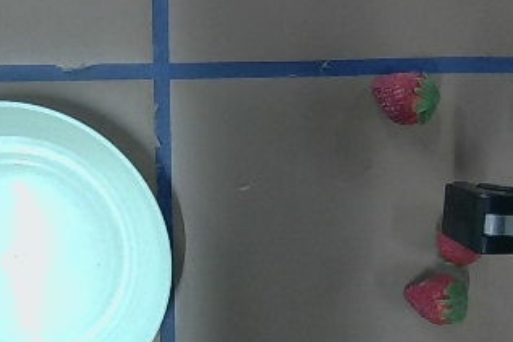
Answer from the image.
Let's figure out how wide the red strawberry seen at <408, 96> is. approx. 35 millimetres
